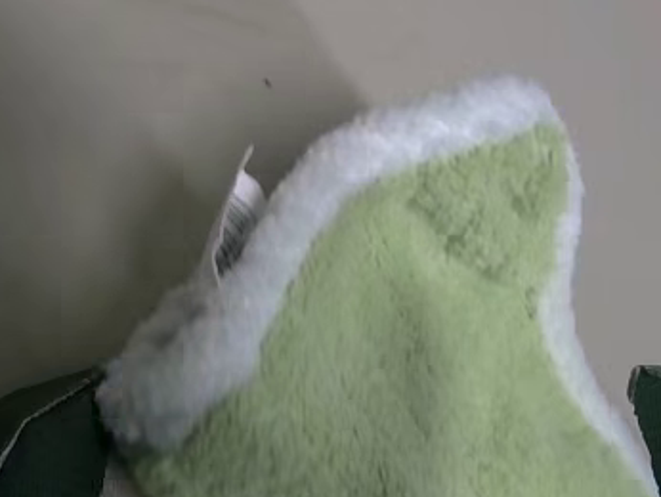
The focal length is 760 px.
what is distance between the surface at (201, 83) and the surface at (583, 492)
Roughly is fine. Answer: ~13 cm.
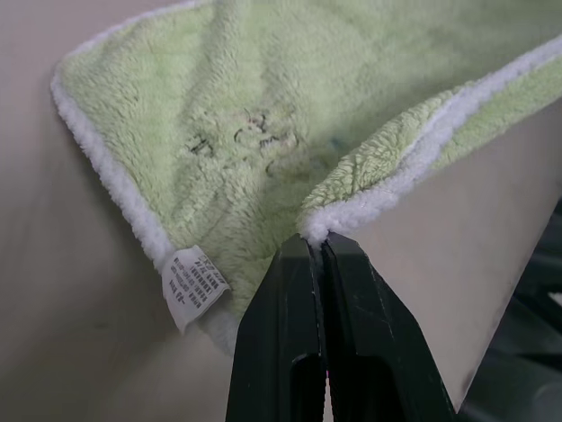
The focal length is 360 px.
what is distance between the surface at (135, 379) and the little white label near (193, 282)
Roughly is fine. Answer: ~4 cm.
